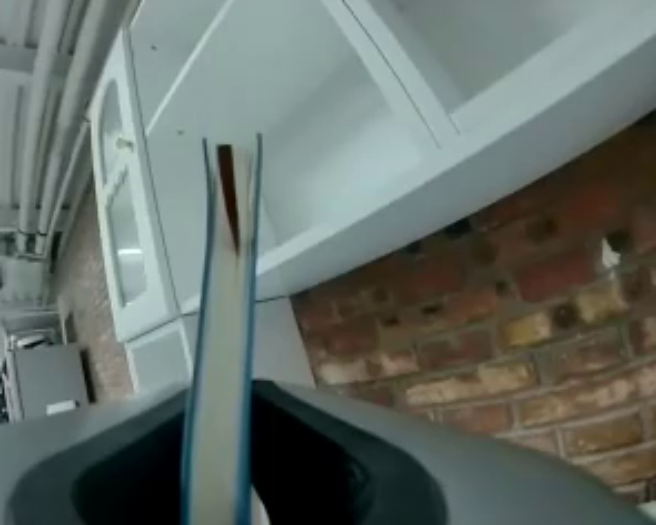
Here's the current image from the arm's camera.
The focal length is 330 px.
Q1. Tell me the distance from the camera to the spot at (130, 87).
A1. Approximately 0.52 m.

Q2. Please tell me the depth of the spot at (179, 114) as seen from the camera.
A2. Approximately 0.49 m.

Q3. What distance is the spot at (505, 401) from the camera at?
A3. Approximately 0.49 m.

Q4. Is the spot at (32, 374) or is the spot at (61, 330) the farther one from the camera?
A4. The spot at (61, 330).

Q5. How far back from the lens is the spot at (87, 317)?
A5. Approximately 2.03 m.

